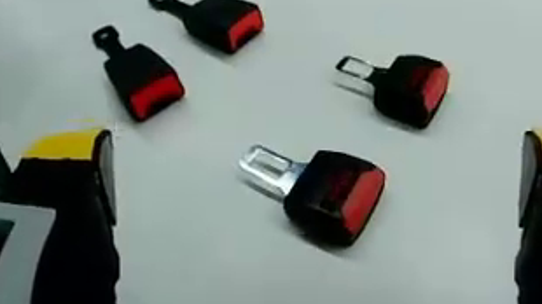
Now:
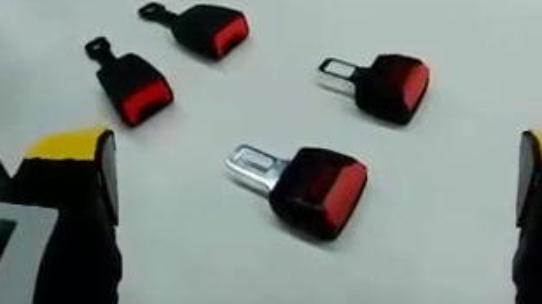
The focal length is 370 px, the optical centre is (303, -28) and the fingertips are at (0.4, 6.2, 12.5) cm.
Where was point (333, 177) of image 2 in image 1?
[351, 183]
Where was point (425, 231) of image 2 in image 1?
[441, 238]
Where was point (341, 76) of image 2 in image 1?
[359, 75]
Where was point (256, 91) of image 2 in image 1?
[270, 88]
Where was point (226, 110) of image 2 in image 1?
[238, 108]
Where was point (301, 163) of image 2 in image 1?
[318, 167]
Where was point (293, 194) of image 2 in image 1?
[309, 200]
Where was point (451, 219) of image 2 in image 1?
[467, 225]
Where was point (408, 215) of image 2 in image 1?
[424, 222]
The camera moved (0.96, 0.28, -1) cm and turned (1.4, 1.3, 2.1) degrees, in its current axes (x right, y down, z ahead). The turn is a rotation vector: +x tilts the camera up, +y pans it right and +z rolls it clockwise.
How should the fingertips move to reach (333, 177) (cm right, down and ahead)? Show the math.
Same point in image 1: (351, 183)
Lens distortion: too large to triangulate
Depth ≈ 18.9 cm
Right of the camera ≈ 1.7 cm
Down from the camera ≈ 11.8 cm
Offset = (right, down, depth) − fingertips = (1.7, 11.8, 18.9) − (0.4, 6.2, 12.5) = (1.3, 5.6, 6.4) cm
Between the fingers? no
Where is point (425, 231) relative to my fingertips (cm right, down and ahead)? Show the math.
Same point in image 1: (441, 238)
Lens distortion: too large to triangulate
Depth ≈ 17.0 cm
Right of the camera ≈ 7.2 cm
Down from the camera ≈ 15.4 cm
Offset = (right, down, depth) − fingertips = (7.2, 15.4, 17.0) − (0.4, 6.2, 12.5) = (6.8, 9.2, 4.5) cm
Between the fingers? no
